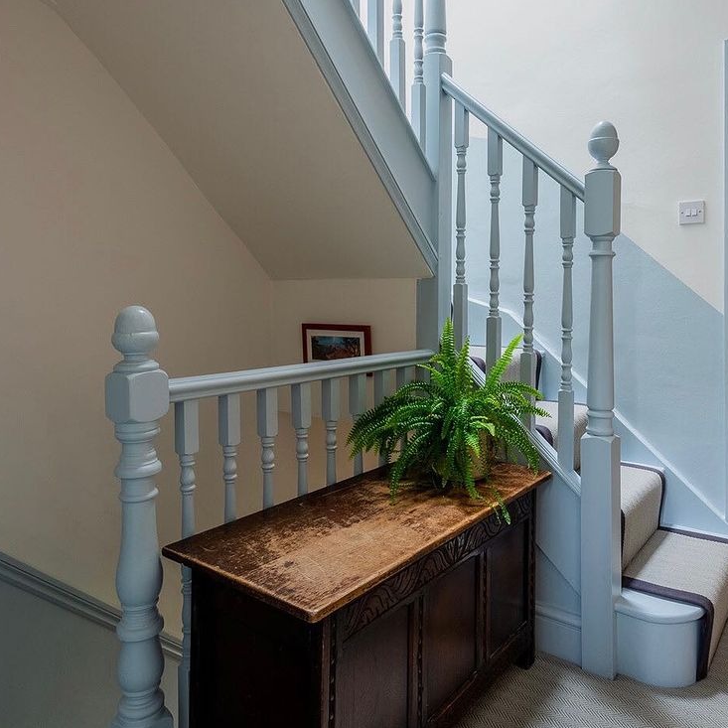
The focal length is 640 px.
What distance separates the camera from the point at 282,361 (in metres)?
2.94

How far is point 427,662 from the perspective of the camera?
1.51 metres

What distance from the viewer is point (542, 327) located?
2786 mm

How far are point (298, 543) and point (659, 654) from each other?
1138 millimetres

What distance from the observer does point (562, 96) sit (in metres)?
2.67

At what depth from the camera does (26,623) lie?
82.2 inches

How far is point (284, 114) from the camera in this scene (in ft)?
6.14

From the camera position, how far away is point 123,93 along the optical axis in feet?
7.27

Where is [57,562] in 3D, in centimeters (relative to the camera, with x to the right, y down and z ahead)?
(-101, 65, 217)

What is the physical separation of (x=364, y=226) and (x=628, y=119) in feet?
3.98

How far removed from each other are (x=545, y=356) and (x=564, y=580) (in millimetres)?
989

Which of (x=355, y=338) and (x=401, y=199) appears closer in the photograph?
(x=401, y=199)

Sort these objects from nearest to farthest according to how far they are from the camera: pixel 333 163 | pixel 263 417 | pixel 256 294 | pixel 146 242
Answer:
pixel 263 417 < pixel 333 163 < pixel 146 242 < pixel 256 294

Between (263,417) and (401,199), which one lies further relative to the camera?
(401,199)

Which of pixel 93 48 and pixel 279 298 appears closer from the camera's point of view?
pixel 93 48

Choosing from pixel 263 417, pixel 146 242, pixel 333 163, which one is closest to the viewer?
pixel 263 417

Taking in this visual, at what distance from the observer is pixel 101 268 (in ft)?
7.33

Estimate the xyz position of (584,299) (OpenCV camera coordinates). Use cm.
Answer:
(93, -28, 269)

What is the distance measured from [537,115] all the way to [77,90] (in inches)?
72.3

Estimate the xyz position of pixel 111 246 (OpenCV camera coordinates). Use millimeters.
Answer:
(-889, -417, 2257)

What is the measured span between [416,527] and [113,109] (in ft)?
5.72

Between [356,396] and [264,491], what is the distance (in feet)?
1.43

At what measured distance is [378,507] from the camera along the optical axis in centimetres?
168
